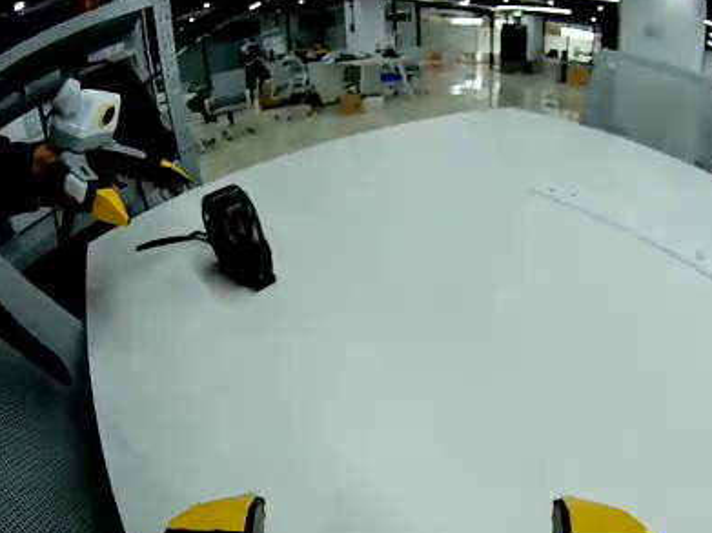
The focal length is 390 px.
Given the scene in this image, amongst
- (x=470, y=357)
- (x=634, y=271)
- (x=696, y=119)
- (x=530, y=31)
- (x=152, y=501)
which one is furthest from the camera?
(x=530, y=31)

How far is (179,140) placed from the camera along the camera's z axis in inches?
48.51

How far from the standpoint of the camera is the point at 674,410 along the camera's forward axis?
189mm

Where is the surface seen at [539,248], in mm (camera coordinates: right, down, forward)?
(186, -22, 361)

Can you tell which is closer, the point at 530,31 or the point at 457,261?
the point at 457,261

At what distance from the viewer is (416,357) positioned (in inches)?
10.51

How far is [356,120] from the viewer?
363.6cm

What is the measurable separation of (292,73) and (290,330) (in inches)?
190.39

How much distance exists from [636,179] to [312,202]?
1.705ft

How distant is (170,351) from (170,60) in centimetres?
105.5

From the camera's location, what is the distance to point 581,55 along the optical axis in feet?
14.175

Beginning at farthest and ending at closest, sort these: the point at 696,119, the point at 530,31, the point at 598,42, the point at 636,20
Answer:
the point at 530,31 → the point at 598,42 → the point at 636,20 → the point at 696,119

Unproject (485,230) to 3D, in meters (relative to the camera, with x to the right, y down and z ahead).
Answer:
(0.138, -0.041, 0.398)

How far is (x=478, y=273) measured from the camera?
337mm

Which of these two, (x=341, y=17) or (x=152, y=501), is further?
(x=341, y=17)

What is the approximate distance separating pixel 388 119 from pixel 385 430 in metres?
3.693

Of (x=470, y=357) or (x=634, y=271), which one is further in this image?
(x=634, y=271)

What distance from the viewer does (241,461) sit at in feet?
0.696

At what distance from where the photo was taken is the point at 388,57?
4347 mm

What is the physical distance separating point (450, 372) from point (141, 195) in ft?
4.116

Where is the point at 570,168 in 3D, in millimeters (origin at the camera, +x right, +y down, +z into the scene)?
(339, -169, 541)

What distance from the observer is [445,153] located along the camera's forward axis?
1.973 ft

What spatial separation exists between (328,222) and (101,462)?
34.2 centimetres
